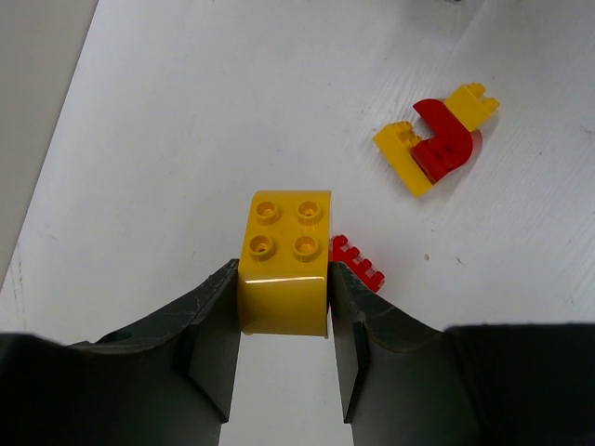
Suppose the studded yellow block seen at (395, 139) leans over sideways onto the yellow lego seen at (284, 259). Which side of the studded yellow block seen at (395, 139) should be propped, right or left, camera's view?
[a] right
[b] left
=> b
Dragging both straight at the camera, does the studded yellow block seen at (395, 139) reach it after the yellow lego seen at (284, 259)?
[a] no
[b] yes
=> b
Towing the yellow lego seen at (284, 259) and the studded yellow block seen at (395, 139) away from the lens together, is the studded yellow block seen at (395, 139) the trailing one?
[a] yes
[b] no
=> b
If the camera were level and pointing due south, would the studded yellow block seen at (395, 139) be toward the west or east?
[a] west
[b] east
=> a
